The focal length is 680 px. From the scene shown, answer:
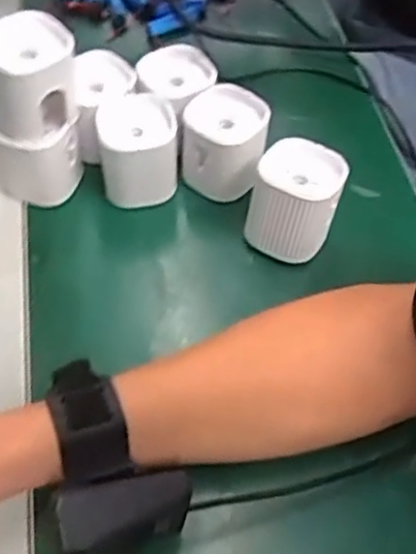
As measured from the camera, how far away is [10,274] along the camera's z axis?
0.48 m

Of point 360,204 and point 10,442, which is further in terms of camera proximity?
point 360,204

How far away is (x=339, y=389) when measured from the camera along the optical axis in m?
0.37

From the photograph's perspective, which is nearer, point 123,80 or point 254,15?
point 123,80

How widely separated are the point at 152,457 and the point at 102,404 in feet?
0.16

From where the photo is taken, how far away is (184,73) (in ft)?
1.71

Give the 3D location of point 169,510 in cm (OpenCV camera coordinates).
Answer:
(-1.9, 11.3, 33.4)

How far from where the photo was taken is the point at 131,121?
490 millimetres

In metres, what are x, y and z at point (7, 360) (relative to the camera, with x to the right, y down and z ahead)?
(-0.139, 0.058, 0.467)

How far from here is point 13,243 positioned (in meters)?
0.49

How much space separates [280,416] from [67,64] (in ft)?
0.86

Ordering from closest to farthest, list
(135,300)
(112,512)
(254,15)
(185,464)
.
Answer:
(112,512), (185,464), (135,300), (254,15)

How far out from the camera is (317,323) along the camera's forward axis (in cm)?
37.6

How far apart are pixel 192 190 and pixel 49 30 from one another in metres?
0.16

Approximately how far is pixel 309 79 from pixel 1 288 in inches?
12.70

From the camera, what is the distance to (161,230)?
510 mm

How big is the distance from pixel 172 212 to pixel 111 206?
0.05 meters

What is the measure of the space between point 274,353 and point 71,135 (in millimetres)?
233

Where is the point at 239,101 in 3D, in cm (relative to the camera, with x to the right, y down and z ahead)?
(2.2, -12.9, 49.6)

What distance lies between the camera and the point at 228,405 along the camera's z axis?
369 millimetres

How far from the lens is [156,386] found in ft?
1.20

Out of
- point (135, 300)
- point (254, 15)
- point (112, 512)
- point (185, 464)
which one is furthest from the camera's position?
point (254, 15)

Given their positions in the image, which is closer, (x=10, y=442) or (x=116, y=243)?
(x=10, y=442)
